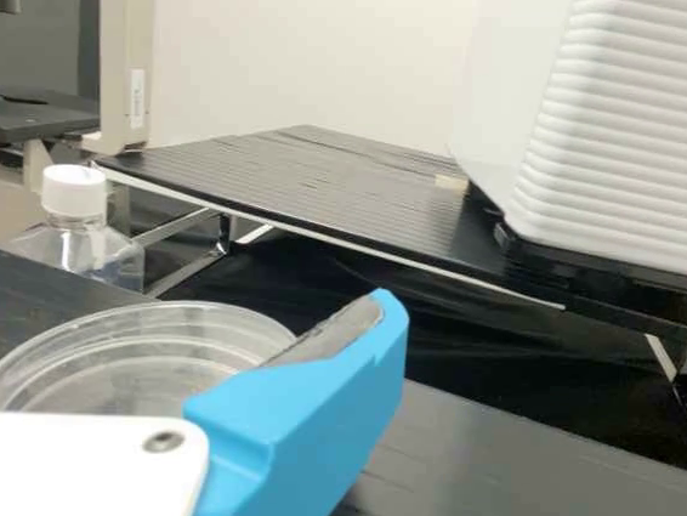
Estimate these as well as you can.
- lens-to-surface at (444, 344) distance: 66.5 centimetres
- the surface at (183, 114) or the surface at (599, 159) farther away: the surface at (183, 114)
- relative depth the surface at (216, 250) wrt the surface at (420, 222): 27.5 centimetres
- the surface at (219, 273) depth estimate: 72.8 centimetres
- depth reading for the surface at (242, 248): 80.4 centimetres
